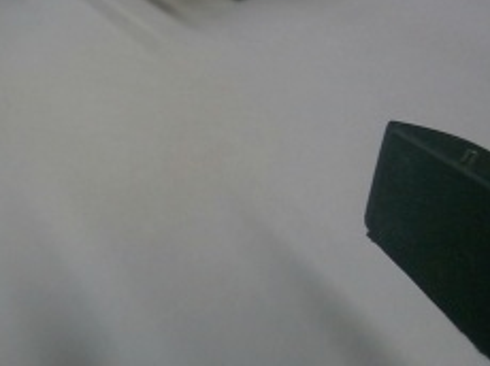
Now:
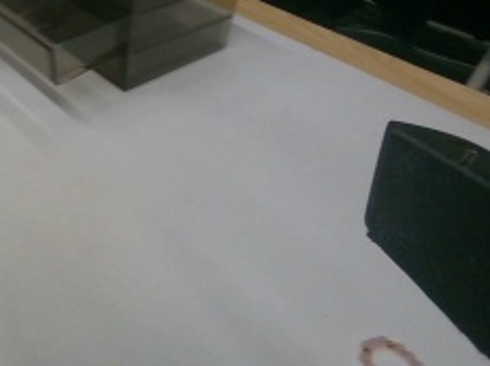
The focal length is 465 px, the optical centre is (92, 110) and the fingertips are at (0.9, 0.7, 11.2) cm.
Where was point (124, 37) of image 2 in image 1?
out of view
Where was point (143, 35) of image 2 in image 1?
out of view
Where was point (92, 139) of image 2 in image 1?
[206, 44]
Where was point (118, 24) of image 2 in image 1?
out of view
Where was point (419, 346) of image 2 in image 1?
out of view
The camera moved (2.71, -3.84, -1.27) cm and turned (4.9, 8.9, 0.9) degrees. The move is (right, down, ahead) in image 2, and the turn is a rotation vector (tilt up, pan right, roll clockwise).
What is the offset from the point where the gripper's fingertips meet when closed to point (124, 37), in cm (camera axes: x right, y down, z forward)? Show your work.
Match in image 1: out of view, so can't triangulate
Depth by eye ≈ 35.7 cm
Right of the camera = (x - centre x) * depth / focal length = (124 - 92) * 35.7 / 465 = 2.5 cm
Down from the camera = (y - centre y) * depth / focal length = (37 - 110) * 35.7 / 465 = -5.6 cm
From the fingertips = (right, down, depth) - fingertips = (2.5, -5.6, 35.7) - (0.9, 0.7, 11.2) = (1.6, -6.3, 24.5) cm
Between the fingers? no
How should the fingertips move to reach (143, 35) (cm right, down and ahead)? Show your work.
Match in image 1: out of view, so can't triangulate
Depth by eye ≈ 36.4 cm
Right of the camera = (x - centre x) * depth / focal length = (143 - 92) * 36.4 / 465 = 4.0 cm
Down from the camera = (y - centre y) * depth / focal length = (35 - 110) * 36.4 / 465 = -5.9 cm
From the fingertips = (right, down, depth) - fingertips = (4.0, -5.9, 36.4) - (0.9, 0.7, 11.2) = (3.1, -6.6, 25.2) cm
Between the fingers? no
